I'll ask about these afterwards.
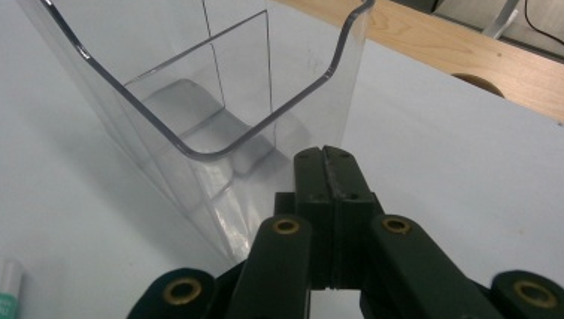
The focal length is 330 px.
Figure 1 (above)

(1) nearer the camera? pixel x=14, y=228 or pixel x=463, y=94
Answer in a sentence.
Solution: I'd say pixel x=14, y=228.
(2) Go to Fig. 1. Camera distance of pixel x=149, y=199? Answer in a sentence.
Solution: The depth is 16.2 cm.
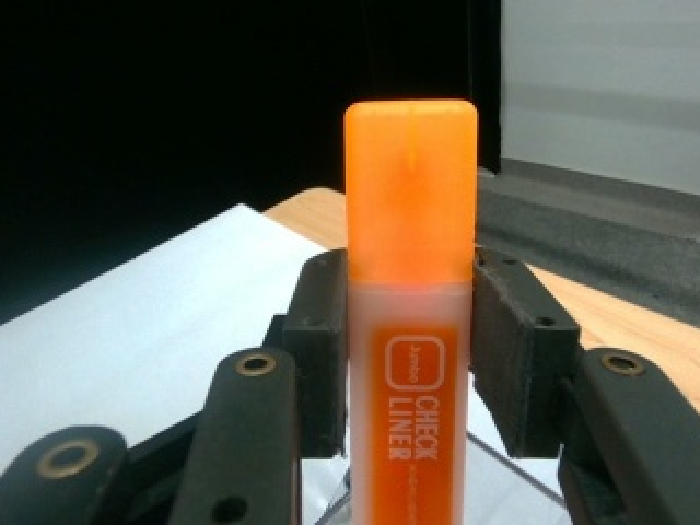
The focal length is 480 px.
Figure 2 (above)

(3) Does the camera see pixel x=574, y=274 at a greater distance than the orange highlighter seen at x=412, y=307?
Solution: Yes.
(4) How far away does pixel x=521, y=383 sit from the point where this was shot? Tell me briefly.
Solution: About 7.3 cm from the camera.
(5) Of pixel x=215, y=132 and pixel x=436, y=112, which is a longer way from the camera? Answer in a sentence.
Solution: I'd go with pixel x=215, y=132.
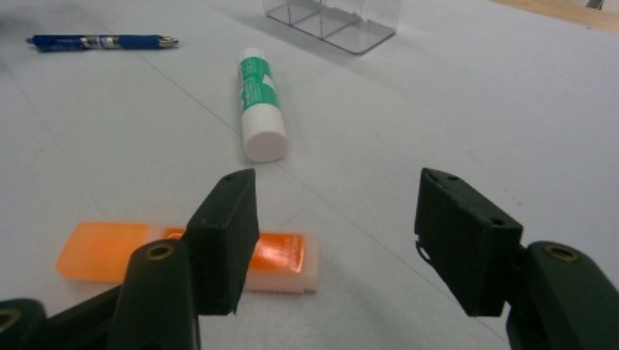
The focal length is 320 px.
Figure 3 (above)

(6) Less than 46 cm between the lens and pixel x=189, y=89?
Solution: Yes.
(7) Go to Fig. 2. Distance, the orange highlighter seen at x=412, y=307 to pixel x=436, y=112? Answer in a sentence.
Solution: I'd say 3.5 cm.
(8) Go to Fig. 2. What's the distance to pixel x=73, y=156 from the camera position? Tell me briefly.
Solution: Approximately 74.3 cm.
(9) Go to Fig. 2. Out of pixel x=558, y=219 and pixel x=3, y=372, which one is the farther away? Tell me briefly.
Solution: Pixel x=558, y=219, by depth.
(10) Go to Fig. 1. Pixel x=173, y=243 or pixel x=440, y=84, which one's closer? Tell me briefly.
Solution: Closer: pixel x=173, y=243
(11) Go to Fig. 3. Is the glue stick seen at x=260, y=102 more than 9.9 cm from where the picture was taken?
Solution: Yes.
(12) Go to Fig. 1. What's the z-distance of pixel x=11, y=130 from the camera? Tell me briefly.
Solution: Looks like 19.0 cm.
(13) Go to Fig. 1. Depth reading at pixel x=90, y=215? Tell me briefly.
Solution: 15.8 cm.
